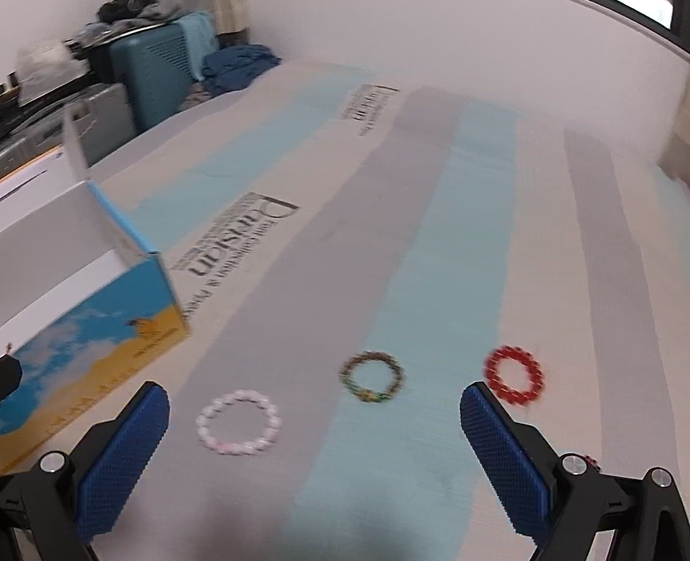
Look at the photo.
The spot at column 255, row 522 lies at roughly 24.4 cm from the camera.
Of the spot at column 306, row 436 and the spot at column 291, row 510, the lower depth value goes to the spot at column 291, row 510.
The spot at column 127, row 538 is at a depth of 21.0 cm.
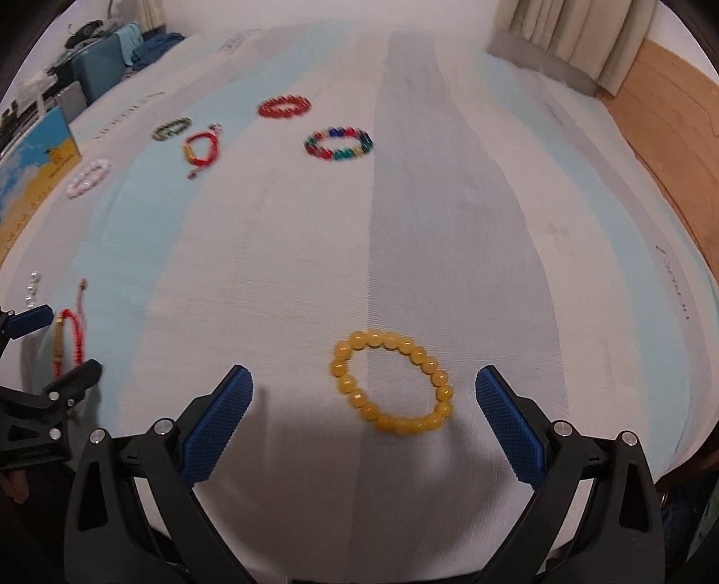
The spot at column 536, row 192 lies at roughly 26.4 cm from the camera.
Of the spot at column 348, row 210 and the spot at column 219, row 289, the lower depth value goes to the spot at column 219, row 289.
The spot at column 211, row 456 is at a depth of 6.8 cm.
